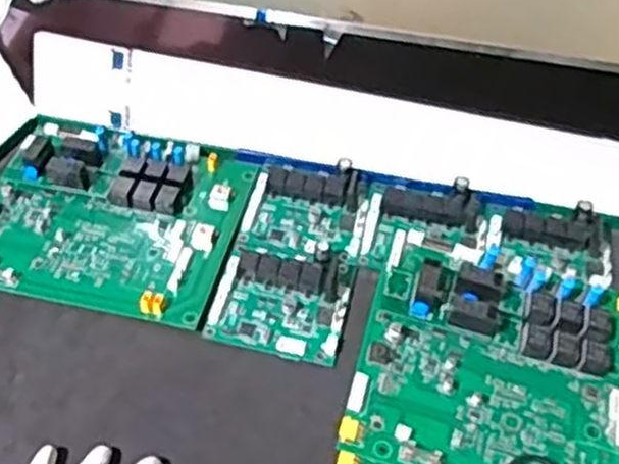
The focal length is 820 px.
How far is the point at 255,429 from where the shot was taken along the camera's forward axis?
535 millimetres

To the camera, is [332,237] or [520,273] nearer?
[520,273]

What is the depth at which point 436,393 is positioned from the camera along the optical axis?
1.696 ft

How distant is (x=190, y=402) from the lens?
0.545 m

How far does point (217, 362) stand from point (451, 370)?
0.159 meters

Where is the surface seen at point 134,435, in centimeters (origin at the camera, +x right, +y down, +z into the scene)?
(-11.3, 13.2, 52.6)

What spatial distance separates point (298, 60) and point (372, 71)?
0.091m

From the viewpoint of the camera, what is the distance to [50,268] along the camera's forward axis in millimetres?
605

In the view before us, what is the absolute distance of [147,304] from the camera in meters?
0.584

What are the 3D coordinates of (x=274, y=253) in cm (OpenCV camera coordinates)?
(-2.6, 1.6, 61.7)

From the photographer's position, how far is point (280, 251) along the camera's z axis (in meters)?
0.620

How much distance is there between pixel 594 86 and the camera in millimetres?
1006

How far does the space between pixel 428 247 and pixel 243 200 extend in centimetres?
16.3

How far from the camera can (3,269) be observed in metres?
0.600

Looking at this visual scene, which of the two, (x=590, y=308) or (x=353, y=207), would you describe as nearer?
(x=590, y=308)

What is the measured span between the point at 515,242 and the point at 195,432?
28.8 cm

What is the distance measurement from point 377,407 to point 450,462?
0.053 meters

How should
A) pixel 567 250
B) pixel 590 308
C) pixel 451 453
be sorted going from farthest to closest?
pixel 567 250 → pixel 590 308 → pixel 451 453

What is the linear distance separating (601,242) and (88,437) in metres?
0.405

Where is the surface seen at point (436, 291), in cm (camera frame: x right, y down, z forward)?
(8.5, 3.9, 54.7)

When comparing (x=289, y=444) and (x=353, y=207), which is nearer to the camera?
(x=289, y=444)

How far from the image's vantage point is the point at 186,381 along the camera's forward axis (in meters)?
0.555

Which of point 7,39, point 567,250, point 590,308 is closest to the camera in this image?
point 590,308
